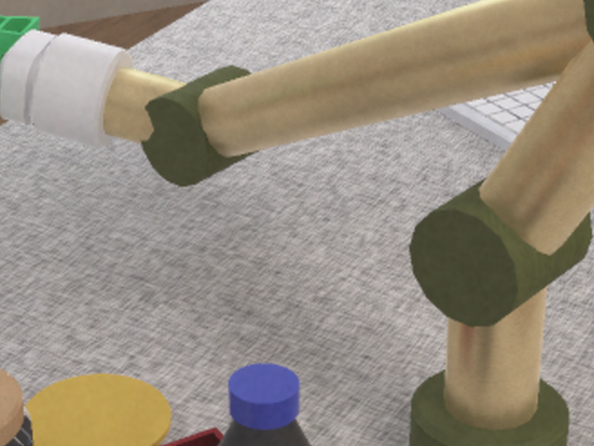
Question: I want to know how far the spot at pixel (440, 28) is from the camera.
[1] 85.9cm
[2] 345.3cm
[3] 172.2cm
Answer: 1

Question: Please tell me the depth of the coaster located at (96, 419) as seen from the camera.
[1] 94.6cm
[2] 65.3cm
Answer: 1

Question: Is the spot at pixel (504, 414) set back farther from the camera than the spot at pixel (326, 4)?
[1] Yes
[2] No
Answer: 2

